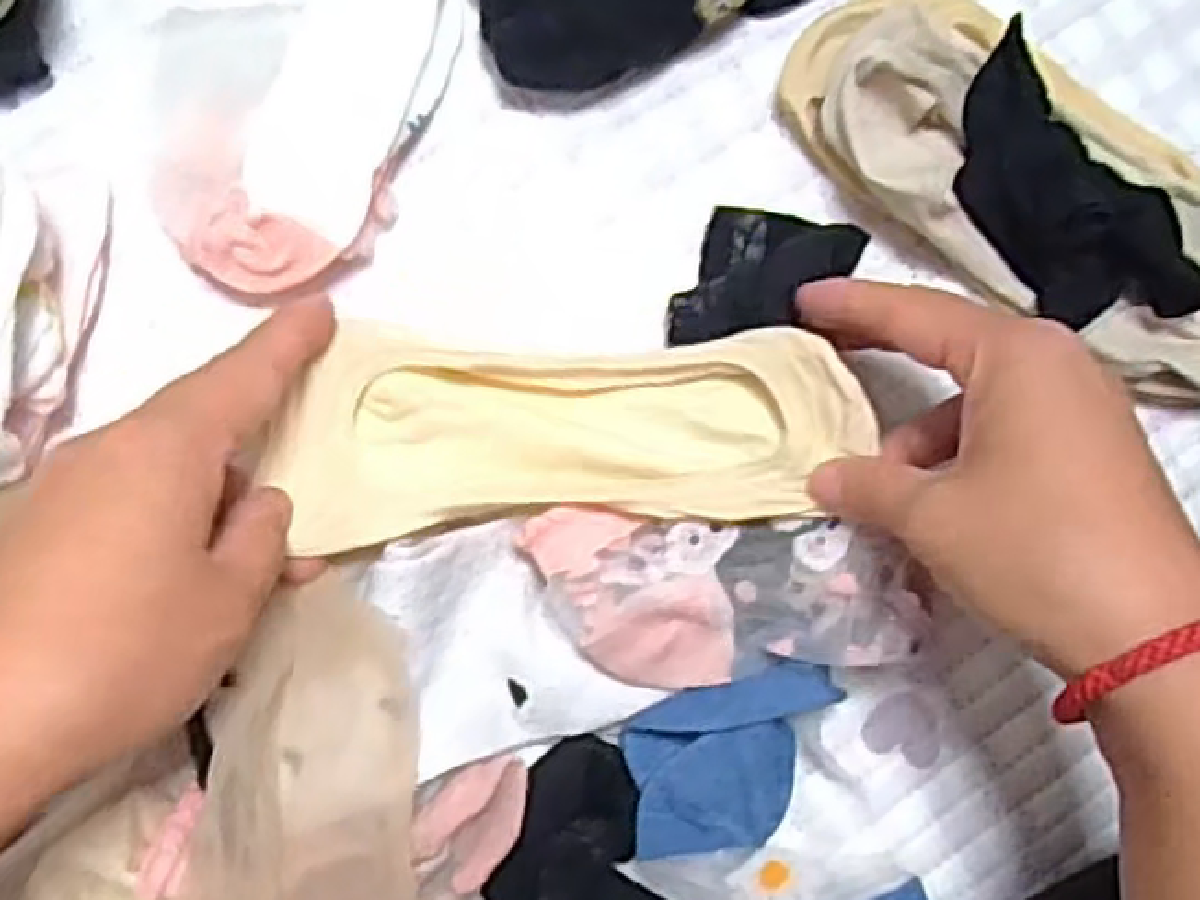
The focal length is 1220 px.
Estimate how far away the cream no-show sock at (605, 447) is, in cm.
36.3
